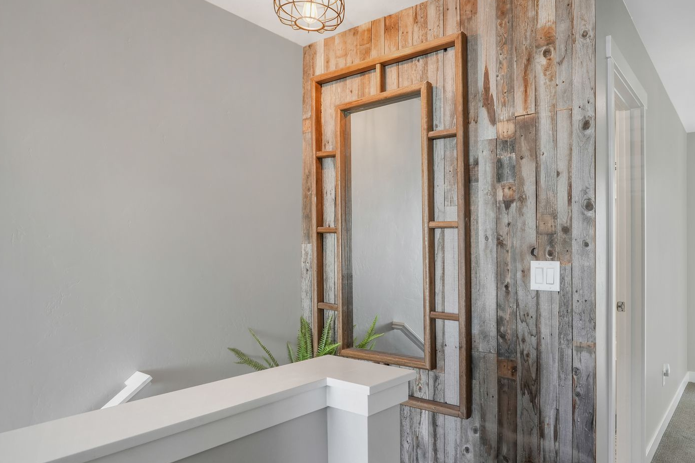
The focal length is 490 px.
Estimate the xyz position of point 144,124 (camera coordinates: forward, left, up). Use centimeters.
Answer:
(211, 79, 41)

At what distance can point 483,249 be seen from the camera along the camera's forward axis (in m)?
1.92

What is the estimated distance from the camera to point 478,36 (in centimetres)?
201

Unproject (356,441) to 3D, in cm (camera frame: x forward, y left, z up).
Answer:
(104, -2, -46)

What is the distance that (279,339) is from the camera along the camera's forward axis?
254 centimetres

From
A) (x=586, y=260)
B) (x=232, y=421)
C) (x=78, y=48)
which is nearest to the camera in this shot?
(x=232, y=421)

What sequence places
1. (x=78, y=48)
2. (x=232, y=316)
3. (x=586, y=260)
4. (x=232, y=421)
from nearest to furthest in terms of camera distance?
(x=232, y=421) → (x=586, y=260) → (x=78, y=48) → (x=232, y=316)

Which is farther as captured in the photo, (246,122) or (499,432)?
(246,122)

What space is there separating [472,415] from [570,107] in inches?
49.9

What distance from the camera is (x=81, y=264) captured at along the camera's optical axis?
1897mm

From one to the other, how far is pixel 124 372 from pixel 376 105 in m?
1.55

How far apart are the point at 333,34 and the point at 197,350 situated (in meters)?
1.68

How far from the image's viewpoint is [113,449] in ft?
2.55

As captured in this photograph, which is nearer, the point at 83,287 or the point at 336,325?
the point at 83,287

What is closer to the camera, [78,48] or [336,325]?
[78,48]

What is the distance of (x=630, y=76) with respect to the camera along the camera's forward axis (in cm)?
214

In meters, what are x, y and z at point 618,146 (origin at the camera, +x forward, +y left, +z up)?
(2.42, -1.42, 0.44)

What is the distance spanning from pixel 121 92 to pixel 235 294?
3.10ft

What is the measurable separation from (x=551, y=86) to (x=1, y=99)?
1.86m

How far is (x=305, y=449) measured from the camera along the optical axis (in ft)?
3.49

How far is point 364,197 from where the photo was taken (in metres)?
2.36

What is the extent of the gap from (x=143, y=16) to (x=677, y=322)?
404 cm

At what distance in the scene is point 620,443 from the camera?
2421 mm
